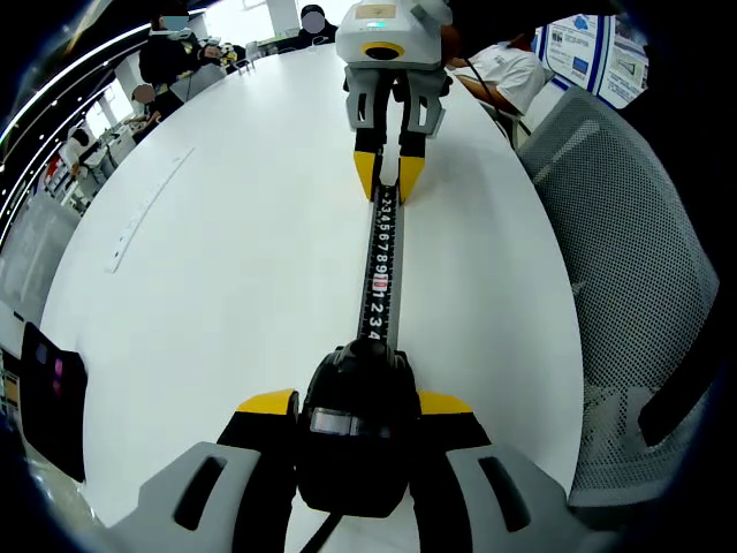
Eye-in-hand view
distance camera to pixel <167, 242> = 24.1 cm
less depth (pixel <492, 409> vs pixel <273, 214>) = Pixel <492, 409>
distance camera to pixel <153, 281> = 21.4 cm
pixel <328, 275> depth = 20.3 cm
pixel <369, 323> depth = 17.2 cm
depth reading for pixel <468, 319> = 17.7 cm
